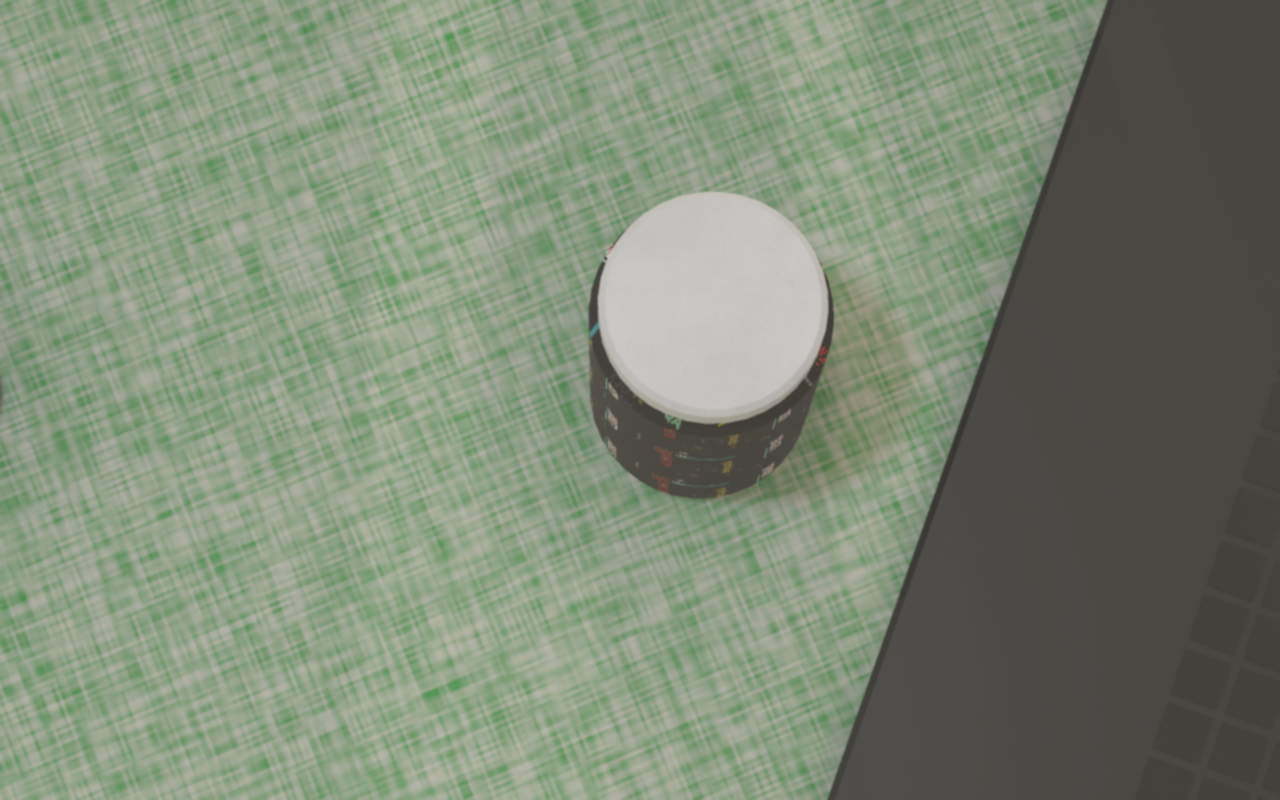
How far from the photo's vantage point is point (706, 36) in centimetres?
122.0

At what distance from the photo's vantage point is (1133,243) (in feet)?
3.926

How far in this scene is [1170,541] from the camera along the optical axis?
1179 mm

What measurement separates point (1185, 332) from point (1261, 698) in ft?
0.408

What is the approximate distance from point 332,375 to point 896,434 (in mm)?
191

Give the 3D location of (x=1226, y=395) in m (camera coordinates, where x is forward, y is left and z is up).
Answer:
(1.188, -0.196, 0.002)

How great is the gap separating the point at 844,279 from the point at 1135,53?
12.5 centimetres

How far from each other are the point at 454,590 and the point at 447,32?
192 millimetres

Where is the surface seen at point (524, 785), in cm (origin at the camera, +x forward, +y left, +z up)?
(117.5, 3.8, -12.7)

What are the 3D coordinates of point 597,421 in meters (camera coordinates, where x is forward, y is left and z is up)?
(1.174, 0.014, -0.007)

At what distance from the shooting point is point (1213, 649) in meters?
1.173

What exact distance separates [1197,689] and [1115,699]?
0.027 metres

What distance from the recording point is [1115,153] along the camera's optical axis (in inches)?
47.32

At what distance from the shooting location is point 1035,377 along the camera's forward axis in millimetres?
1188

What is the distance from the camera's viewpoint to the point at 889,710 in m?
1.169

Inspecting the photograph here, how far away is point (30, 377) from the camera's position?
1197mm

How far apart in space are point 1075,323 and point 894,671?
5.20 inches

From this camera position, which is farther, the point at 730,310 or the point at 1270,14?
the point at 1270,14

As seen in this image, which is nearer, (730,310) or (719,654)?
(730,310)

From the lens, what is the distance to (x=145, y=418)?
1.195 meters
